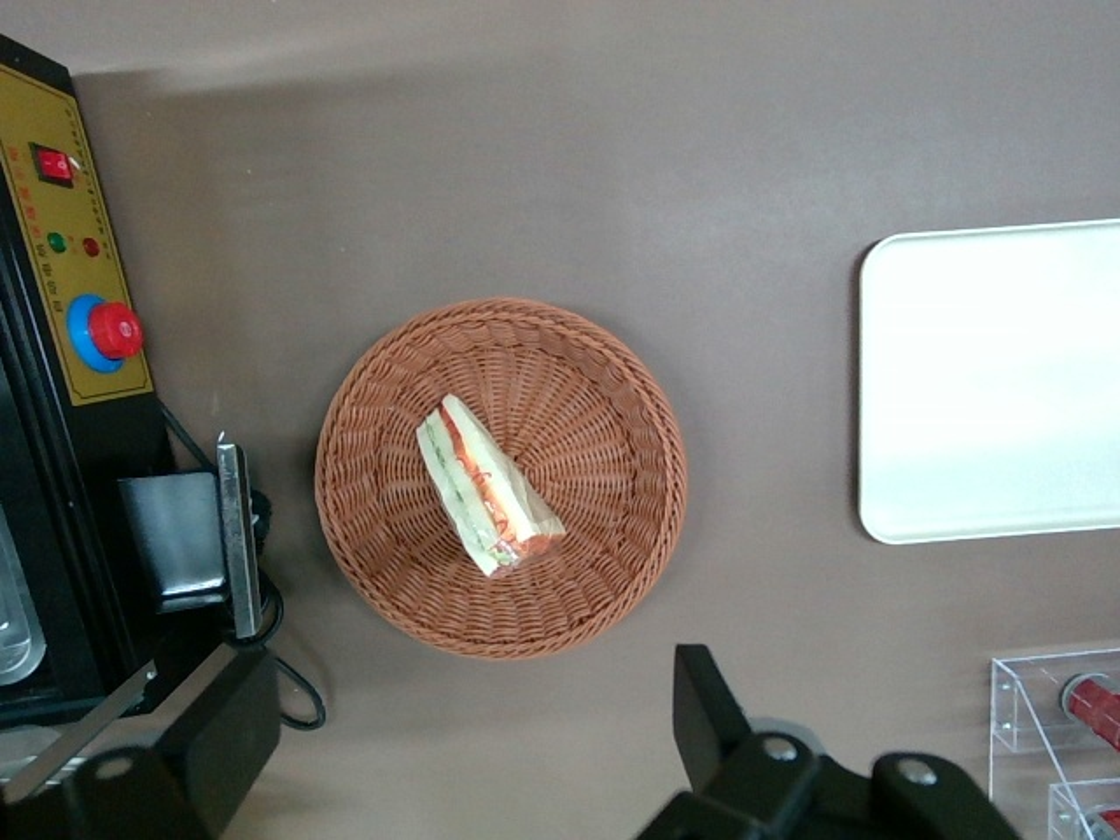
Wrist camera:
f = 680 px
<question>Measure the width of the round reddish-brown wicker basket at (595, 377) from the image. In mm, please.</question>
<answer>293 millimeters</answer>
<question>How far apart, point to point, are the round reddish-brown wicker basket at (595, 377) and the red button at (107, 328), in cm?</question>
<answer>36.9 centimeters</answer>
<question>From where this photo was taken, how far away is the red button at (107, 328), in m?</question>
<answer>0.498 meters</answer>
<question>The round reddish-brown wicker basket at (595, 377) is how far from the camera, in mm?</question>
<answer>556 millimeters</answer>
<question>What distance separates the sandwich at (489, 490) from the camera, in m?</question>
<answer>0.489 meters</answer>
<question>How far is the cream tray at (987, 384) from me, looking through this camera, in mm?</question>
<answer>577 millimeters</answer>
